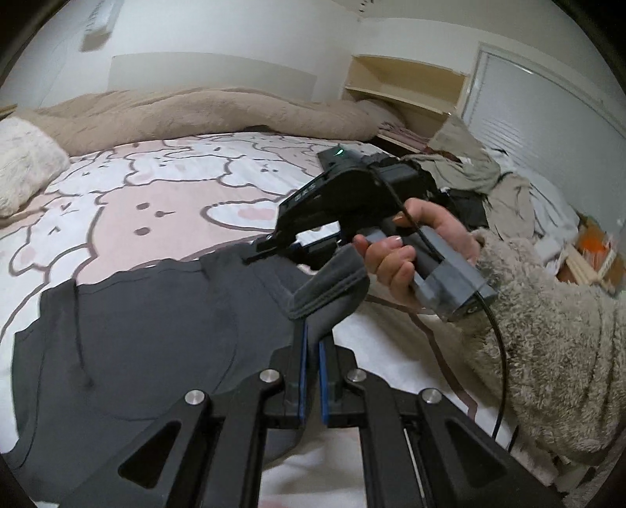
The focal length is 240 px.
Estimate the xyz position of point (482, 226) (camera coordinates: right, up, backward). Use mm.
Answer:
(490, 119, -552)

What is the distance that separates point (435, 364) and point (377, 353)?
6.7 cm

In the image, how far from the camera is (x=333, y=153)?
24.8 cm

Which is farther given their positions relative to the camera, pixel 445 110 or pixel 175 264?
pixel 445 110

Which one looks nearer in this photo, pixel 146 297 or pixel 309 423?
pixel 309 423

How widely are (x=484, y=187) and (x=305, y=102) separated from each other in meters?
0.997

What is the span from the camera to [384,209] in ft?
0.628

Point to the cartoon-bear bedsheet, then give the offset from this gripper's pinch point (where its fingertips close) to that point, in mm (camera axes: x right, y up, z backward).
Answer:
(164, 195), offset (-263, 165, -235)

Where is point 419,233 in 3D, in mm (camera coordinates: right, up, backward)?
(84, 26, -171)

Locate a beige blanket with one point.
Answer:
[204,113]

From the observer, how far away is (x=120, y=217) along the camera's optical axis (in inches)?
11.38

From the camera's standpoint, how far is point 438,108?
1106 millimetres

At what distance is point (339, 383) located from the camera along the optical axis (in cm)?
7.4

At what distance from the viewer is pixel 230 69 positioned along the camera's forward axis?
832 mm

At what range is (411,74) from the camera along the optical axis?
108.4 centimetres

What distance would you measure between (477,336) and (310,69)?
1521mm

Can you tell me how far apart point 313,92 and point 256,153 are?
2.955 ft

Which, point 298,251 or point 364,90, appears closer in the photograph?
point 298,251

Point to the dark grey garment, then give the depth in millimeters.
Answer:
(129,336), 159 millimeters

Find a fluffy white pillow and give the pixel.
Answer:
(24, 164)

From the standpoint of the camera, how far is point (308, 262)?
0.836 ft
